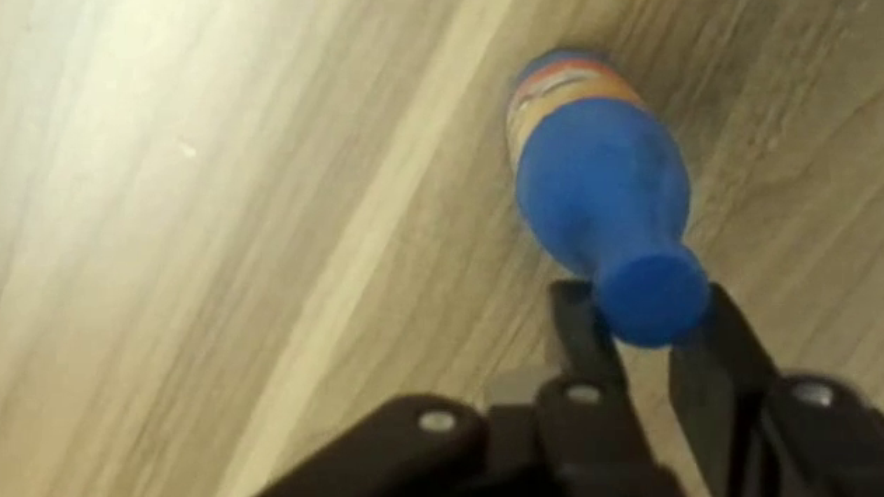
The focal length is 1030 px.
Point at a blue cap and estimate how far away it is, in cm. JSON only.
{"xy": [650, 297], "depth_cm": 15.2}
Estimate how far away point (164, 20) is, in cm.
24.9
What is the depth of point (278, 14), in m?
0.25
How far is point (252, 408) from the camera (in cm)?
28.5
